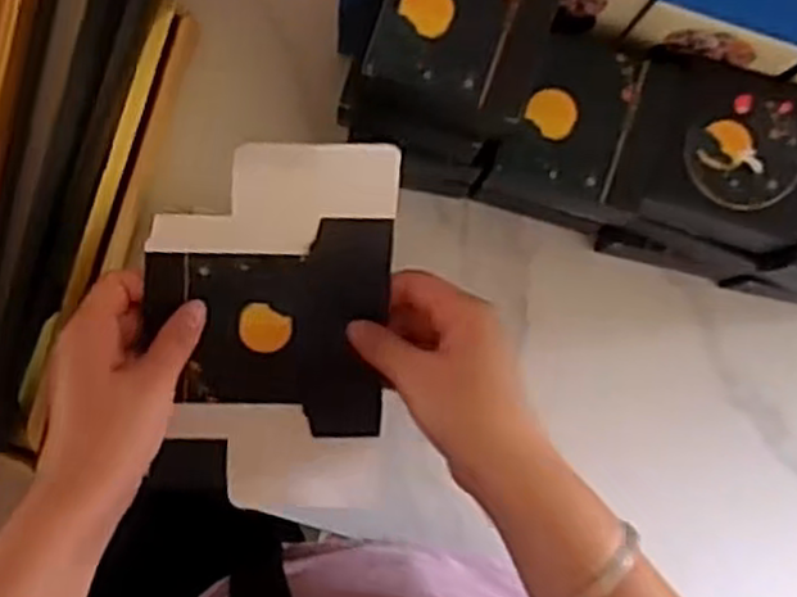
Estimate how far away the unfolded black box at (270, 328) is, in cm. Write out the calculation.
Edge pixels: (272, 142), (244, 510)
Real span ≈ 19.6 cm
Span in the image = sqrt((272 - 244)^2 + (510 - 142)^2) = 369 px
Focal length ≈ 950 px
Depth = focal length * real span / span in the image = 950 * 19.6 / 369 = 50.5 cm
